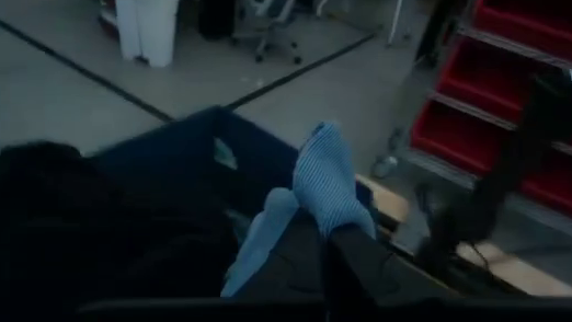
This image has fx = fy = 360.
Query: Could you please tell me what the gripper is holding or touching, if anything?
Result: Light blue striped fabric
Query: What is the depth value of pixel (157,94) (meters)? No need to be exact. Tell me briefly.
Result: About 2.1 m.
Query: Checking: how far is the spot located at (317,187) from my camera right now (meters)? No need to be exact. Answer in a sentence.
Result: It's 0.1 m away.
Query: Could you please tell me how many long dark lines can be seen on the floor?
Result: There are two long dark lines on the floor.
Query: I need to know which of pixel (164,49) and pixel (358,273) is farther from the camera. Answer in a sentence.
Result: My answer is pixel (164,49).
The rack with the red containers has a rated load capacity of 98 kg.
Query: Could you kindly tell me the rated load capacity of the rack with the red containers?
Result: The rack's rated load capacity is 98 kg.
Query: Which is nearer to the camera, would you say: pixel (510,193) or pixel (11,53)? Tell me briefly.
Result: Pixel (510,193), it seems.
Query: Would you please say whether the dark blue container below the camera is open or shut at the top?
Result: The dark blue container is open at the top.
